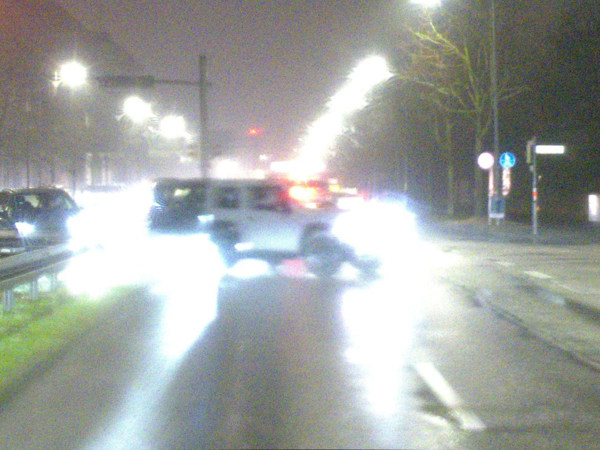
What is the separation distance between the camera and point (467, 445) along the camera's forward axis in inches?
306

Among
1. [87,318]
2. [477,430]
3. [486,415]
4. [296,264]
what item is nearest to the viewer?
[477,430]

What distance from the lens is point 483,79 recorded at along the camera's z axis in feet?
191

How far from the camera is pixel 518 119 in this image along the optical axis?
52.5m

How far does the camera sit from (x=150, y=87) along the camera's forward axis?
45.6m

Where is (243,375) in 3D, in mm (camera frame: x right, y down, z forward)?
(-474, 1268, 10882)

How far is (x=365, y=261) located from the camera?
22.4m

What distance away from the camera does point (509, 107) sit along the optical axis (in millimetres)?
52569

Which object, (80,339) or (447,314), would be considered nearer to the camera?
(80,339)

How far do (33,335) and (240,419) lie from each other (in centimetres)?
368

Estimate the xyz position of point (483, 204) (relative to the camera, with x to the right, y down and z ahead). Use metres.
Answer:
(7.58, -0.84, 52.91)

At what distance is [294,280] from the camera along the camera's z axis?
21770 millimetres

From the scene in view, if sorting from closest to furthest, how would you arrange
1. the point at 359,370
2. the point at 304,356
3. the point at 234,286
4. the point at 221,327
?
1. the point at 359,370
2. the point at 304,356
3. the point at 221,327
4. the point at 234,286

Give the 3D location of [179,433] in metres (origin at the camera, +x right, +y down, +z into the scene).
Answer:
(-0.77, 1.33, 8.26)

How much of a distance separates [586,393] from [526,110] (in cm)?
4325

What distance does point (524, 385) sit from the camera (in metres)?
10.5

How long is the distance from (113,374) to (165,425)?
2450 millimetres

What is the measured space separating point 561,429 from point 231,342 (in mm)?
5296

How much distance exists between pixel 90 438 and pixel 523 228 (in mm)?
41954

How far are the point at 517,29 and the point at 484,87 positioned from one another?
10.5 ft

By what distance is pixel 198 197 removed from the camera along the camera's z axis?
23.8 metres

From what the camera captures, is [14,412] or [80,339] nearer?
[14,412]

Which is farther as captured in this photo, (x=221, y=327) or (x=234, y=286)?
(x=234, y=286)
